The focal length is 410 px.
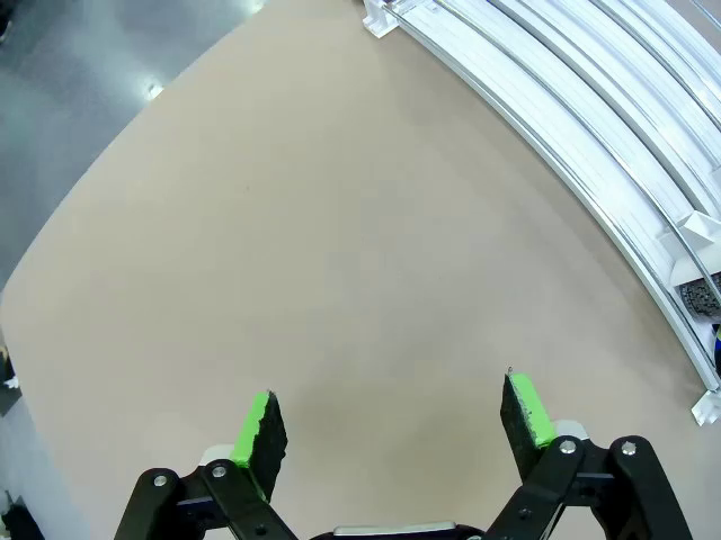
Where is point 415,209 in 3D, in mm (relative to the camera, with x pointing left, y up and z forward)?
(-35, 40, 251)

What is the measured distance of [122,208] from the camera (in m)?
0.30

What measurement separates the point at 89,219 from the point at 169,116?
0.12 meters

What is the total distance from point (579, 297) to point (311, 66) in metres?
0.25

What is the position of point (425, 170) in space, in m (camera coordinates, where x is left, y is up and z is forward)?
(-0.042, 0.066, 0.252)

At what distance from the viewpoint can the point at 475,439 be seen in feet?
0.74

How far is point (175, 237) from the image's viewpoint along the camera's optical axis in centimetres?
28.6

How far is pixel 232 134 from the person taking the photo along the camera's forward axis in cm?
28.6

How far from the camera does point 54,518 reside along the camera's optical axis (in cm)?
132.7

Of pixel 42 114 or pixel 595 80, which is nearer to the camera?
pixel 595 80

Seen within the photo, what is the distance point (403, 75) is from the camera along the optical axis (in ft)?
0.86

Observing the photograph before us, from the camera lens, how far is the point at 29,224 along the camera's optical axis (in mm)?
1537

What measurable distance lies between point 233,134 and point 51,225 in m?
0.23

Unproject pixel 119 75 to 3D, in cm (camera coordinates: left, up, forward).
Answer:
(111.8, 92.7, 151.7)

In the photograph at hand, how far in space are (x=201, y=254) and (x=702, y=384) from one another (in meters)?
0.36

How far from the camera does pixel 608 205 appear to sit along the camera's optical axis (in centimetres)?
21.8

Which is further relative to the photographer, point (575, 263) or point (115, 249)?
point (115, 249)

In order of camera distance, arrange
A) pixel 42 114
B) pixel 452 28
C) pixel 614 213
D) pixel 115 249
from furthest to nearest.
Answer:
pixel 42 114 > pixel 115 249 > pixel 452 28 > pixel 614 213

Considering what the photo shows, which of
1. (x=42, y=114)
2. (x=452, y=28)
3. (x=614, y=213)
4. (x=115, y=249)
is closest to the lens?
(x=614, y=213)

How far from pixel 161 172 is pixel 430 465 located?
0.962ft

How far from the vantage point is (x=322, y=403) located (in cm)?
24.9

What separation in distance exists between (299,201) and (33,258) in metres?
0.31

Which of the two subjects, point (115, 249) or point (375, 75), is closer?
point (375, 75)
